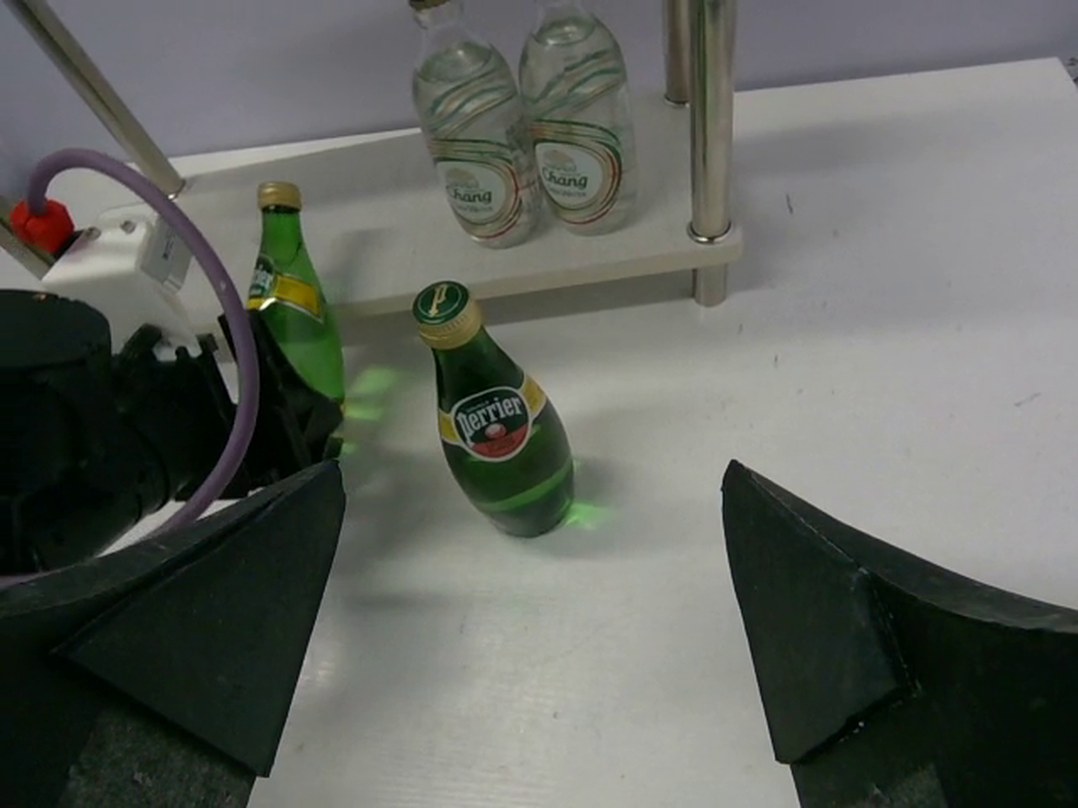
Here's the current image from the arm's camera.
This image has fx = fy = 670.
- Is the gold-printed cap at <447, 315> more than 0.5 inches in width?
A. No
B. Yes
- B.
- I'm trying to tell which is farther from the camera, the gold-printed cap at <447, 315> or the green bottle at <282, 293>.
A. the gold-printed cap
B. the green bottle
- B.
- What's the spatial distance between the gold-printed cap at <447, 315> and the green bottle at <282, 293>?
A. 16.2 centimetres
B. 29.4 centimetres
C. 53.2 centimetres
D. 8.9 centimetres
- A.
